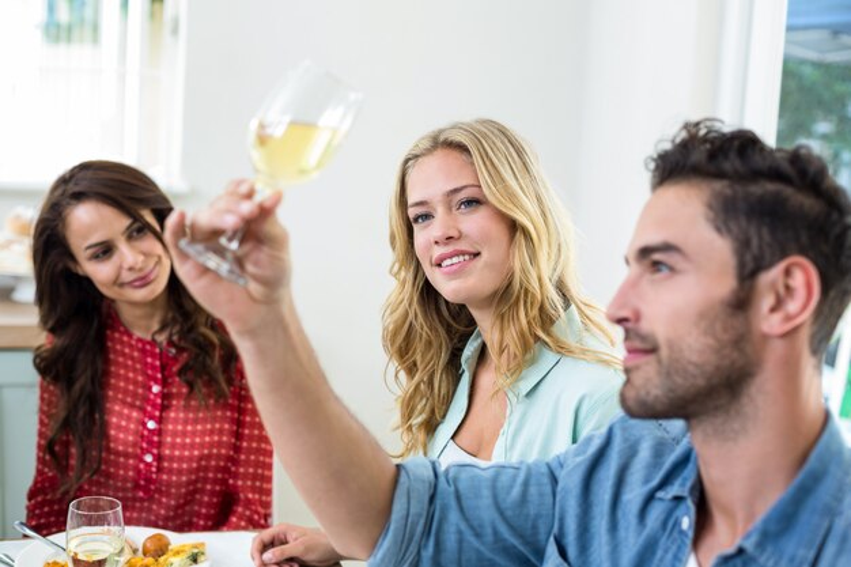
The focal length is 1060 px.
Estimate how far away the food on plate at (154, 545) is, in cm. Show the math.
Edge pixels: (141, 545), (170, 545)
Physical span ~ 4.5 cm
Apparent span = 170 - 141 = 29 px
Depth = focal length * physical span / apparent span = 1060 * 4.5 / 29 = 164.5 cm
